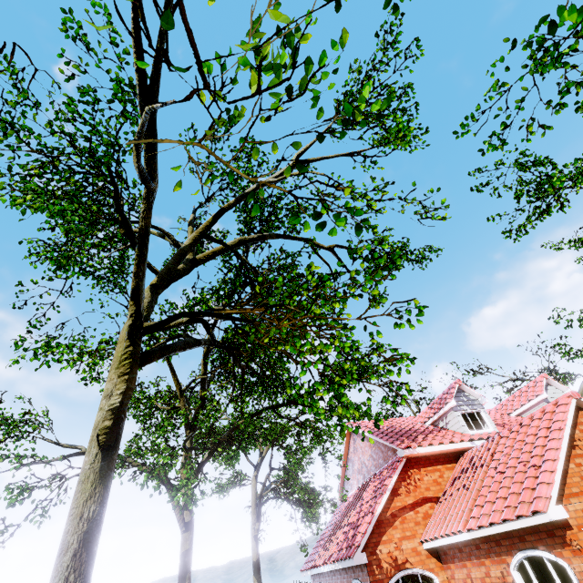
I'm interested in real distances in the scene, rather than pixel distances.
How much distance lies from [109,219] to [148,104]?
5671 millimetres

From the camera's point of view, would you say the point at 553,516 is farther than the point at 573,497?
No

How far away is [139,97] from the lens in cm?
416

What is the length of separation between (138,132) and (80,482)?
512 centimetres

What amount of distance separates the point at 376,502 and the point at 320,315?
10.0m

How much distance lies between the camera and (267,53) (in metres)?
2.67

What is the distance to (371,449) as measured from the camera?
53.5ft

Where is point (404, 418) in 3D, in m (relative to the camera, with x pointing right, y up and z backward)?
(7.50, -8.47, -19.42)

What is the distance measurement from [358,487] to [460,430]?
7.00 metres

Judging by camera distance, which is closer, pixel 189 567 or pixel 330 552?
pixel 189 567

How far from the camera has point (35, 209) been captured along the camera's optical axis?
23.5ft

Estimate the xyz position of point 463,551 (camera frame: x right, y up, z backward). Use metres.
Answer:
(5.75, -8.71, -9.76)

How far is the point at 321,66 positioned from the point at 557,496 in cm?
1023

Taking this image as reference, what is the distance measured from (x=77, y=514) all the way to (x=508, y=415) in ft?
73.3

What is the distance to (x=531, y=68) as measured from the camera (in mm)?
5141

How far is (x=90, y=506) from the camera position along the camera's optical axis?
4.27 metres

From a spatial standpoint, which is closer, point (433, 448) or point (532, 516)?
point (532, 516)

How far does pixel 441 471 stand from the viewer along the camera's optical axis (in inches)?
512

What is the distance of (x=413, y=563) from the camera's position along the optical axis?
10.6 meters

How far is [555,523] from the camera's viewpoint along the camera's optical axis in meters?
7.02

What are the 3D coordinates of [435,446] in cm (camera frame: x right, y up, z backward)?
(650, -700, -1313)

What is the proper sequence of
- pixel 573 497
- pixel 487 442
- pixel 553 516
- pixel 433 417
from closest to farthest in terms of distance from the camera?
pixel 553 516 → pixel 573 497 → pixel 487 442 → pixel 433 417

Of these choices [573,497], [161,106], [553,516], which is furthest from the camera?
[573,497]
